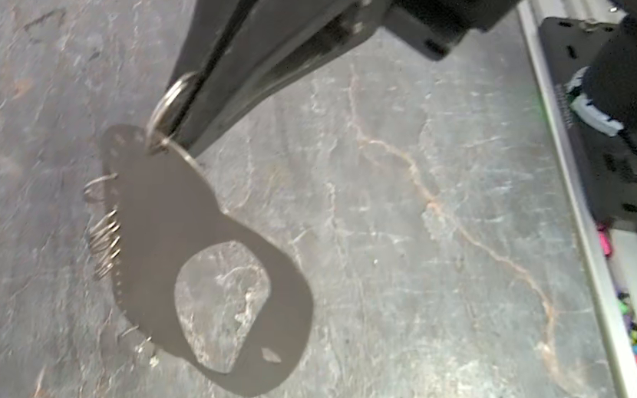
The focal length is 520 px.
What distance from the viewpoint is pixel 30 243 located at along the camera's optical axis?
0.295m

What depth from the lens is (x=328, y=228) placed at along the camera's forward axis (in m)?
0.346

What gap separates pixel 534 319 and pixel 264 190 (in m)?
0.169

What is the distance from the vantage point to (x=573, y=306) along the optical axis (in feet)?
1.146

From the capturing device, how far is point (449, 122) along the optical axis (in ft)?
1.376

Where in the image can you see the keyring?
(106,244)

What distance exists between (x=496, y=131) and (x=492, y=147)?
0.017 metres

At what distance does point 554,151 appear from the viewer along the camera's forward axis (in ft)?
1.381

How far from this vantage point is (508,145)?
1.363 ft

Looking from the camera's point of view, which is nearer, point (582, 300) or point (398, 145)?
point (582, 300)

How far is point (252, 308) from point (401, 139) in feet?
0.554

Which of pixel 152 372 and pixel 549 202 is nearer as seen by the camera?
pixel 152 372

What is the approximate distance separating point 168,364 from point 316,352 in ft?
0.268

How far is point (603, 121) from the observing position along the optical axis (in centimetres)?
42.2

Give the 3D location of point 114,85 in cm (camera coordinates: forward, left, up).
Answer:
(38.2, 16.0, 8.4)

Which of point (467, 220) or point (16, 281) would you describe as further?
point (467, 220)

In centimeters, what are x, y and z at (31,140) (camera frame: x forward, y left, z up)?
(33.7, 20.7, 3.9)

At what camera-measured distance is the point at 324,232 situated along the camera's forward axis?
0.343 m
